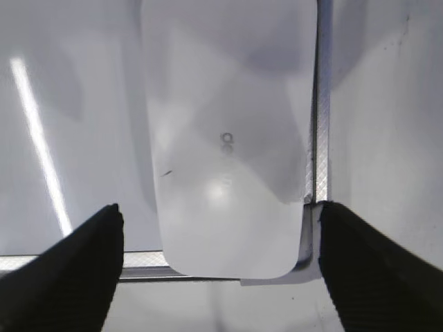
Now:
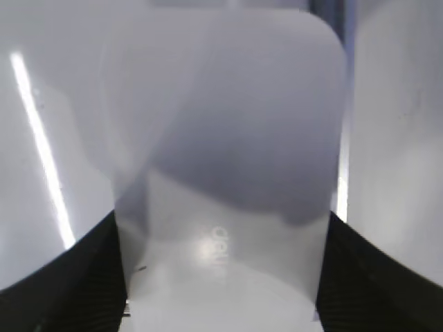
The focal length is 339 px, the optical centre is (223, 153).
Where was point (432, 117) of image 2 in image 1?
[421, 41]
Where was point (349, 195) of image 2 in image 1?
[332, 139]
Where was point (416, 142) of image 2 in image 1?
[403, 73]
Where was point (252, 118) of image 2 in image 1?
out of view
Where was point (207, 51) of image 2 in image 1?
out of view
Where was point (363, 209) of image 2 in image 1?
[347, 157]
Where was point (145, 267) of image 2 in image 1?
moved
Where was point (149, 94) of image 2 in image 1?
out of view
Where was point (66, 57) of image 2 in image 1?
out of view
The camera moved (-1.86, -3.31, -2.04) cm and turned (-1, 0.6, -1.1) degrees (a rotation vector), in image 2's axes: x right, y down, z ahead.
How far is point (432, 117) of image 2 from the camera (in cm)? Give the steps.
Match in image 1: (421, 41)
Lens distortion: small
With the camera's turn undone = (421, 41) rotated by (1, -0.6, 1.1) degrees = (420, 39)
Disparity in y = 39 − 117 = -78 px
Pixels from centre = 39 − 153 = -114 px
Depth = (focal length × move down − pixels from centre × move ahead) ÷ disparity = (339 × (-3.31) − (-114) × (-2.04)) ÷ (-78) = (-1122.09 − 232.56) ÷ (-78) = -1354.65 ÷ (-78) = 17.4 cm
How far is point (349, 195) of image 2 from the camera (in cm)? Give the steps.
Match in image 1: (332, 139)
Lens distortion: small
With the camera's turn undone = (332, 139) rotated by (1, -0.6, 1.1) degrees = (328, 135)
Disparity in y = 135 − 195 = -60 px
Pixels from centre = 135 − 153 = -18 px
Depth = (focal length × move down − pixels from centre × move ahead) ÷ disparity = (339 × (-3.31) − (-18) × (-2.04)) ÷ (-60) = (-1122.09 − 36.72) ÷ (-60) = -1158.81 ÷ (-60) = 19.3 cm
